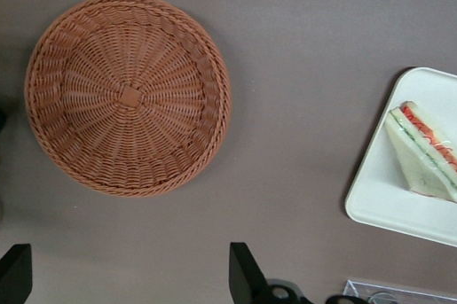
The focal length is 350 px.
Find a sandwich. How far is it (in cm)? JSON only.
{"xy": [429, 164], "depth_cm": 49.2}
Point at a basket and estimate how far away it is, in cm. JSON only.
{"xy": [128, 99], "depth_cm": 51.7}
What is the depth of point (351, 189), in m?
0.55
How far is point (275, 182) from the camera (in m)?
0.56
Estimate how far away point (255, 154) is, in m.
0.55
